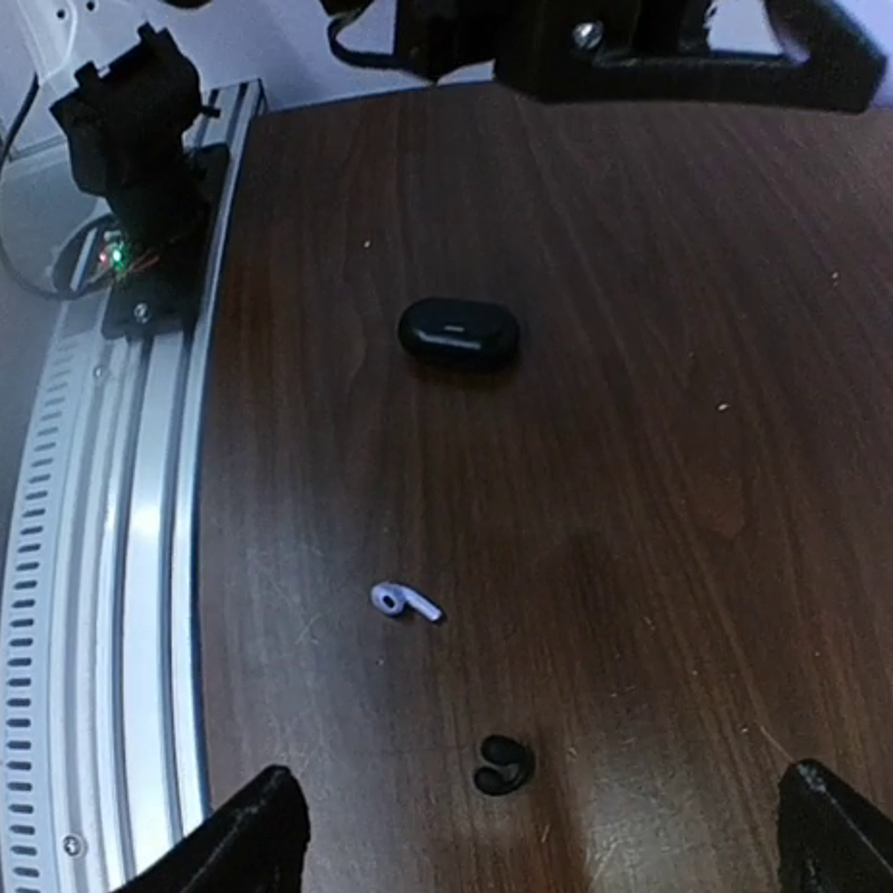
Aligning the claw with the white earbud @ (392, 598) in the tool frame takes 6.5 centimetres to the left and 8.4 centimetres down.
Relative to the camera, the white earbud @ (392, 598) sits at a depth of 28.4 centimetres.
